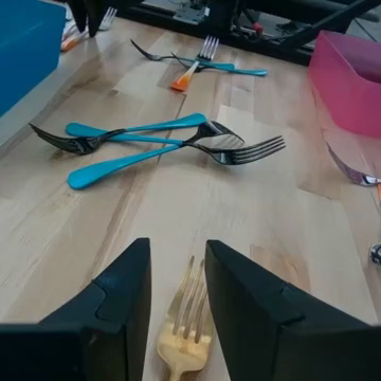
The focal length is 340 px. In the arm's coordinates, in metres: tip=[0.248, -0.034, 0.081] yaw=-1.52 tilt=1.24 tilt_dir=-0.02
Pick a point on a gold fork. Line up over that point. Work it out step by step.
Gold fork: pixel (184, 330)
Going straight down, the gripper lands at: (129, 379)
Offset right in the picture ≈ 0.029 m
Offset up in the picture ≈ 0.028 m
Picture right, in the arm's axes = (cos(yaw), sin(yaw)) = (cos(-1.52), sin(-1.52)) = (0.051, -0.999)
Picture up, in the arm's axes = (-sin(yaw), cos(yaw)) = (0.999, 0.051)
Move = offset right × picture right + offset up × picture up = 0.029 × (0.051, -0.999) + 0.028 × (0.999, 0.051) = (0.029, -0.028) m
New position = tip + move = (0.248, -0.034) + (0.029, -0.028) = (0.277, -0.062) m
Length of the move = √(0.029² + (-0.028)²) = 0.040 m
Lined up already (within 0.02 m)? 0.040 ≥ 0.02, so no
